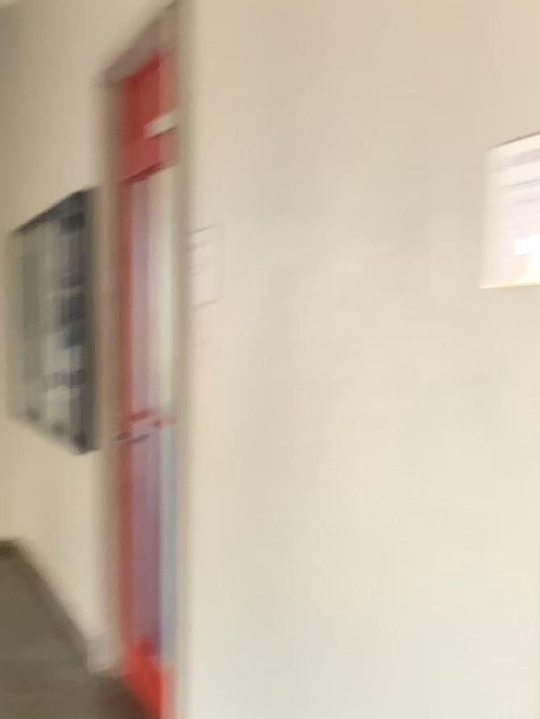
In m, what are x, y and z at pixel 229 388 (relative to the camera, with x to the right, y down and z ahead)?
(-0.11, 0.08, 3.53)

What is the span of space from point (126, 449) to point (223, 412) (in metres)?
1.37

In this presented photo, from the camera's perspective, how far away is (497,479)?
2035mm

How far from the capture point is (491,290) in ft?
6.78

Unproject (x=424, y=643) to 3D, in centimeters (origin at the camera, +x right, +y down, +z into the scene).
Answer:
(28, 51, 230)

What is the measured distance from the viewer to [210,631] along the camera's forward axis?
145 inches

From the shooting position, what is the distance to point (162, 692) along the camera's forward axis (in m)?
4.43

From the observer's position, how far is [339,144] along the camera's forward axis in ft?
9.02

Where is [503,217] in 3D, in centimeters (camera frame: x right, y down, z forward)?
(35, -21, 203)

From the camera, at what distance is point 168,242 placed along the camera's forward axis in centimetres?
440

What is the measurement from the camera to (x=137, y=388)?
15.8 ft

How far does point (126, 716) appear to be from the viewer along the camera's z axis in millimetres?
4523

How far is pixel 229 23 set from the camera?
355 centimetres
